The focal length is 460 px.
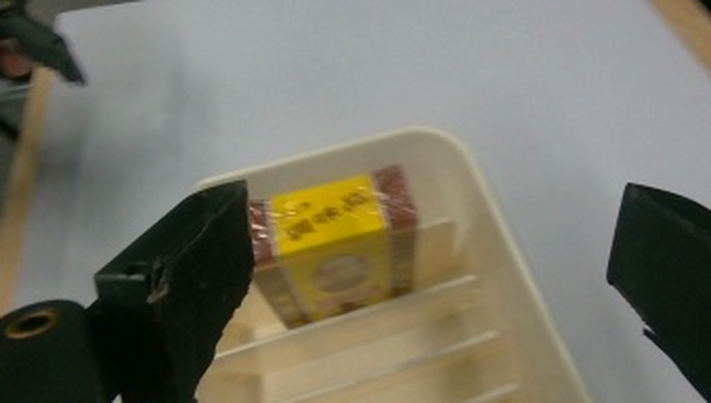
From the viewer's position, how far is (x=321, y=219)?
0.150 meters

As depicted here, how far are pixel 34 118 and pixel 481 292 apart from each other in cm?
34.7

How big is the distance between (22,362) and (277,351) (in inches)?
6.36

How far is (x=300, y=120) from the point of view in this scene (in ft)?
1.101

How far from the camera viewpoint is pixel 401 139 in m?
0.208

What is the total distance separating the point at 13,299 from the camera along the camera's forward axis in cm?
28.3

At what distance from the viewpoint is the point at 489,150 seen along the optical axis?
31.1 cm

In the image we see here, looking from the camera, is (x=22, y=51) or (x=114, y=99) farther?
(x=114, y=99)

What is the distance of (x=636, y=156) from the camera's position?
0.300 metres

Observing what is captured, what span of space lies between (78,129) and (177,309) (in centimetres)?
33.5

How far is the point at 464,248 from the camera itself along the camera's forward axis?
0.214m

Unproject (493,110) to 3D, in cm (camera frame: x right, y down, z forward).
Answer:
(10.2, -6.7, 32.8)

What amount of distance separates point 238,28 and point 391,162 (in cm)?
24.4

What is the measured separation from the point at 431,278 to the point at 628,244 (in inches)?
6.17

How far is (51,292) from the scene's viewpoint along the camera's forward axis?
0.283 meters

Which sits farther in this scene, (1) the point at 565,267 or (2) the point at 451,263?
(1) the point at 565,267

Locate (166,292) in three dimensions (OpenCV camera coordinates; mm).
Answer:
(-26, 13, 66)

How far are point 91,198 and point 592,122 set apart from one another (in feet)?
1.151

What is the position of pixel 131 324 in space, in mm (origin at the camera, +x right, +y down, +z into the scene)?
(-31, 17, 65)

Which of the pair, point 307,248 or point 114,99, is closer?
point 307,248

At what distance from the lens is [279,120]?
337mm

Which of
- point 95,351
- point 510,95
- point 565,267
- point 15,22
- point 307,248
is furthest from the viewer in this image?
point 510,95

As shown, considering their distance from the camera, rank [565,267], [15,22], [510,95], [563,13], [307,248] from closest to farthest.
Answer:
[307,248]
[15,22]
[565,267]
[510,95]
[563,13]
